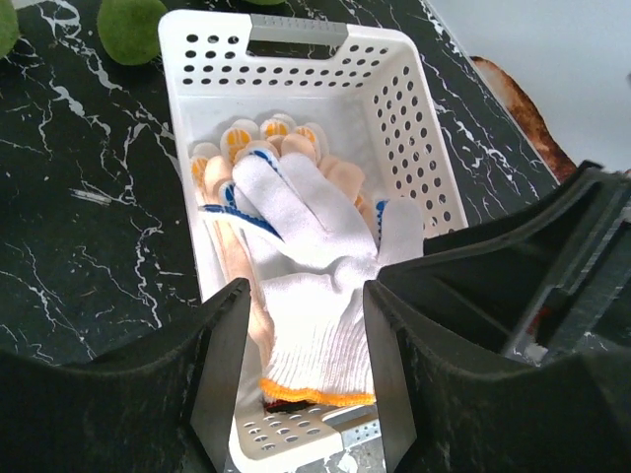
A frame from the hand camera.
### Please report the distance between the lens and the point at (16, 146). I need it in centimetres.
In camera coordinates, the point at (16, 146) has a depth of 27.7 cm.

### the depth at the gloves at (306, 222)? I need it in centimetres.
From the lens, the gloves at (306, 222) is about 28.3 cm away.

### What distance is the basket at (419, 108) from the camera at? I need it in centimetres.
The estimated depth of the basket at (419, 108) from the camera is 32.8 cm.

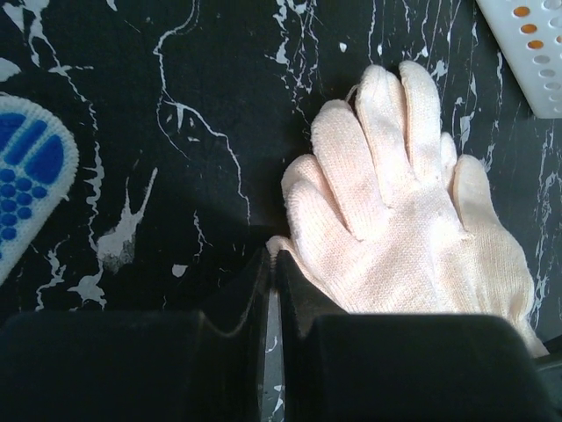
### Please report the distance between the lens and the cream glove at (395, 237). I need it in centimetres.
In camera coordinates, the cream glove at (395, 237) has a depth of 17.8 cm.

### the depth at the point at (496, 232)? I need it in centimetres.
From the lens, the point at (496, 232) is about 20.4 cm away.

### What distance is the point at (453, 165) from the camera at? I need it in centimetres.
The estimated depth of the point at (453, 165) from the camera is 21.5 cm.

